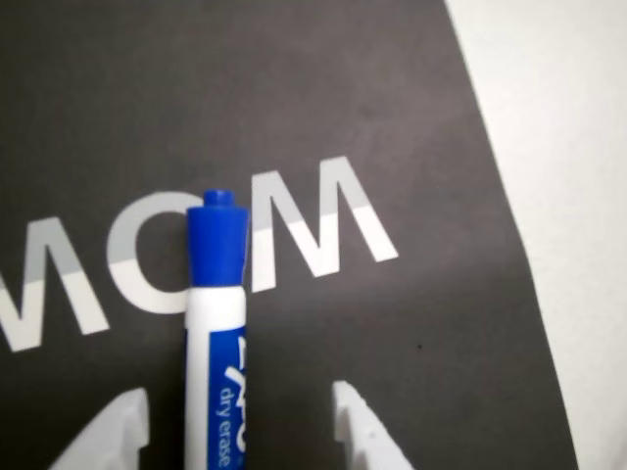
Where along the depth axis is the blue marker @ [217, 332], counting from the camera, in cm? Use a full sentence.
The depth of the blue marker @ [217, 332] is 9.3 cm.
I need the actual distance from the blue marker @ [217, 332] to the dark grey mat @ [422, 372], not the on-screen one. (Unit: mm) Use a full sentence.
The distance of the blue marker @ [217, 332] from the dark grey mat @ [422, 372] is about 70 mm.
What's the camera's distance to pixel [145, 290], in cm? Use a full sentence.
The camera sees pixel [145, 290] at a depth of 10.9 cm.
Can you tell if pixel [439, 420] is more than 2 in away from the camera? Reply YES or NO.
YES
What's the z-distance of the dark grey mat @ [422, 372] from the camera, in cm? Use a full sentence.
Relative to the camera, the dark grey mat @ [422, 372] sits at a depth of 11.6 cm.
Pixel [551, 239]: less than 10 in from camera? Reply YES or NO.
YES
